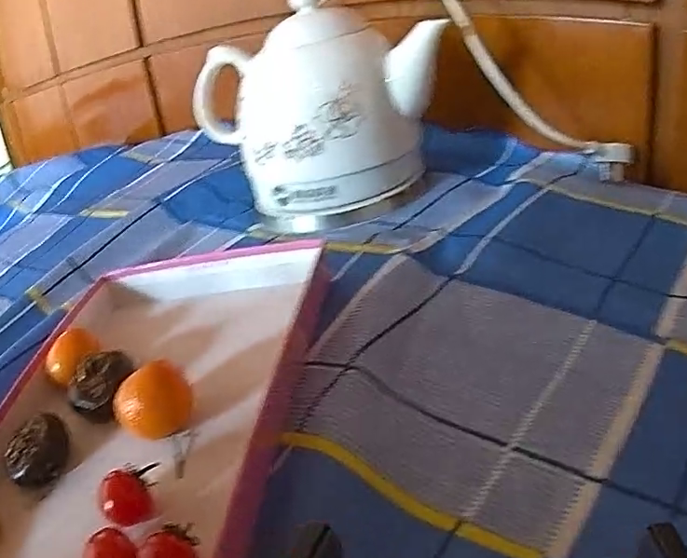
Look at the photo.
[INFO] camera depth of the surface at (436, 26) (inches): 16.0
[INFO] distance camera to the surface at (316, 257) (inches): 13.9
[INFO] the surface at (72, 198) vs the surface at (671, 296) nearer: surface at (671, 296)
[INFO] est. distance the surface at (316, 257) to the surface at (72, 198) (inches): 22.5
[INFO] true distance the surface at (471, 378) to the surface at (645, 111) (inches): 12.8
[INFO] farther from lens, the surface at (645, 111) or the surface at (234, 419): surface at (645, 111)
